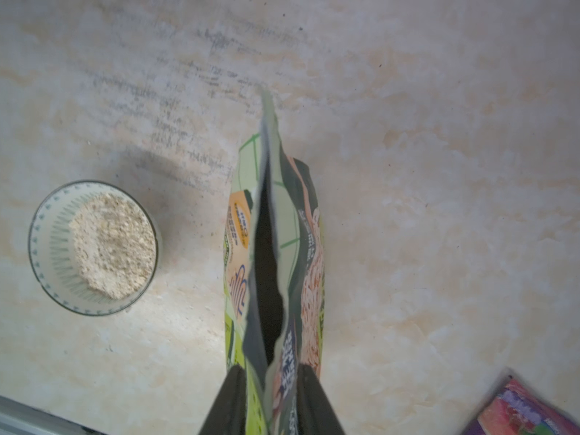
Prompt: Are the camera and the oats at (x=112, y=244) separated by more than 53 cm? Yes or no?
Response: No

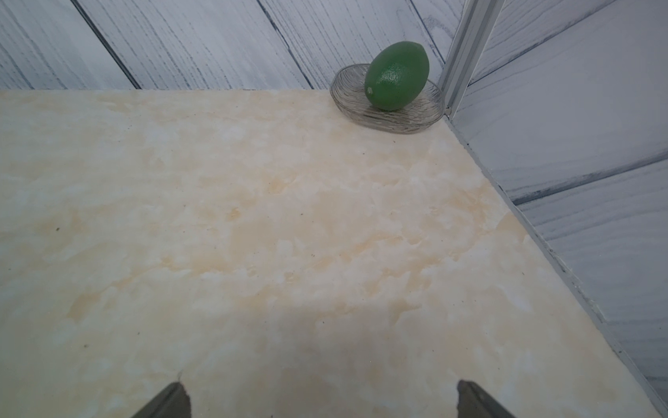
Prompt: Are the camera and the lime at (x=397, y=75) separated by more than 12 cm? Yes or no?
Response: Yes

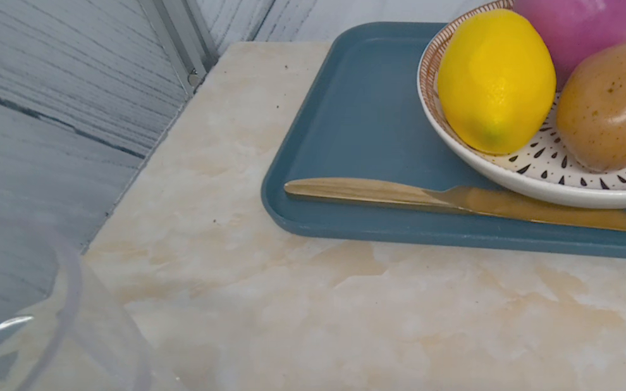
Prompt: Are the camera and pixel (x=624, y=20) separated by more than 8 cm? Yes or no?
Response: Yes

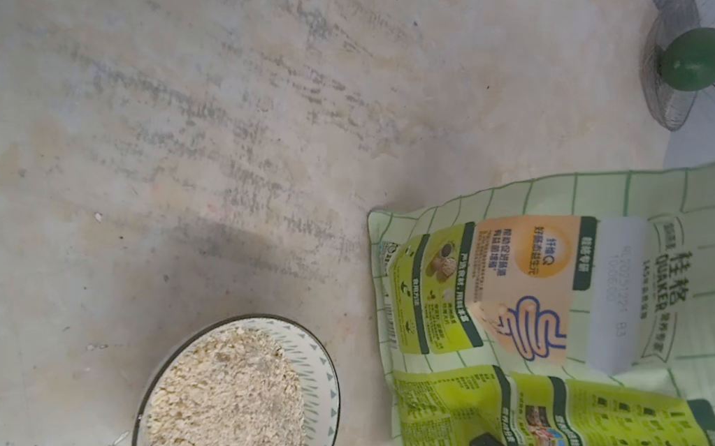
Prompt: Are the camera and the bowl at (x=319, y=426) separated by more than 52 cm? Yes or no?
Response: No

